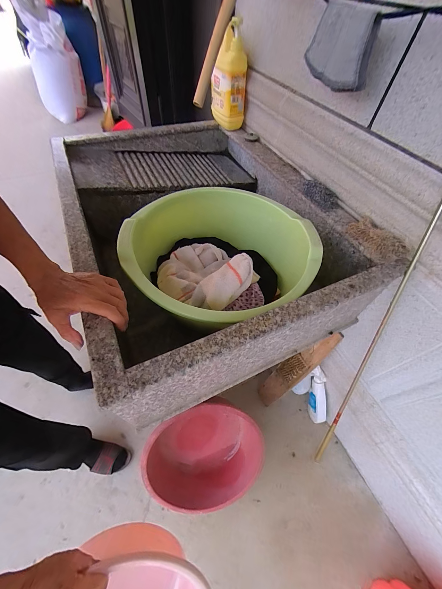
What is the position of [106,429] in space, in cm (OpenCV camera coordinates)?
(-45.2, 53.2, 92.7)

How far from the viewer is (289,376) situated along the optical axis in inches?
34.14

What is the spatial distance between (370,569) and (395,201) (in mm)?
1080

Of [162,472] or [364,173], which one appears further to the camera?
[162,472]

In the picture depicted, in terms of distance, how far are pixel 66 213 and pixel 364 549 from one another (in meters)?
1.288

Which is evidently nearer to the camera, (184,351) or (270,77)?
(184,351)

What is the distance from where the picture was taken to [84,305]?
1.090 feet

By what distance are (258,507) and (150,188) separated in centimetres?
109.6

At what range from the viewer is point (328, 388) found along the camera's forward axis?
89.2cm

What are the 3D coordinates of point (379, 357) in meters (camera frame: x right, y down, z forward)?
(0.414, 0.165, 0.616)

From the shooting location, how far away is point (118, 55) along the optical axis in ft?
5.167

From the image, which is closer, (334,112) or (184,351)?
(184,351)

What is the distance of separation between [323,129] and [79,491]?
132.4 cm

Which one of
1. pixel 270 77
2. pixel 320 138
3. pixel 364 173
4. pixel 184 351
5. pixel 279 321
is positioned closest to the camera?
pixel 184 351

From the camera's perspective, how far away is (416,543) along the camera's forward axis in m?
0.722

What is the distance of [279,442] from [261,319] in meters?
0.809

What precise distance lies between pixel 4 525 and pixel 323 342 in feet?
3.982

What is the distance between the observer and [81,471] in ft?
2.773

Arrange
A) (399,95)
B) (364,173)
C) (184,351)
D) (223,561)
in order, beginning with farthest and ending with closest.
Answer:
(223,561) → (364,173) → (399,95) → (184,351)

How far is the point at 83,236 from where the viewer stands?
17.71 inches

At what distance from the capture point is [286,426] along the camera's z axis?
0.962 meters

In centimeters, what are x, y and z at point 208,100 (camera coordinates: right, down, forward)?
(-4.3, -67.1, 81.4)

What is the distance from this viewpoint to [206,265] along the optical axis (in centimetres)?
55.5
